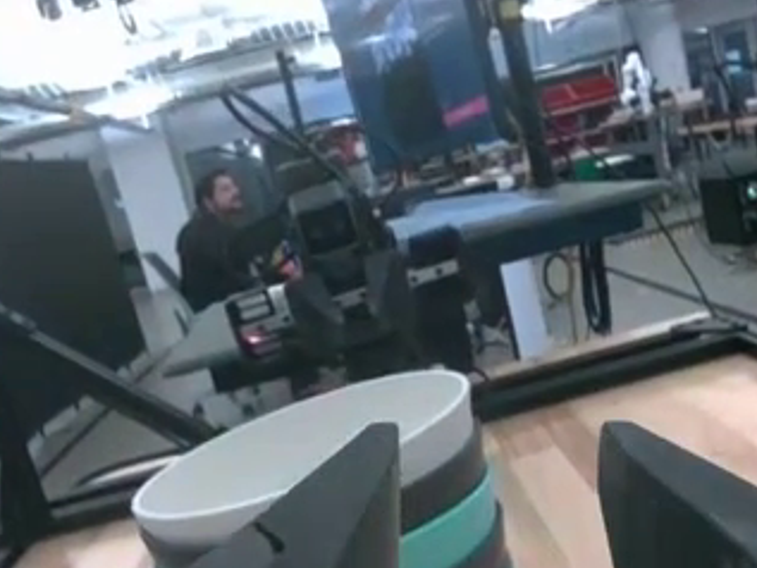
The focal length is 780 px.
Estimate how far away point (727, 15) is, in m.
5.431
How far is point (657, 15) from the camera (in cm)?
543.1
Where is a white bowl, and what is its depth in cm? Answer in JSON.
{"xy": [228, 478], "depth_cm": 37.4}
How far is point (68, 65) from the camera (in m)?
4.793
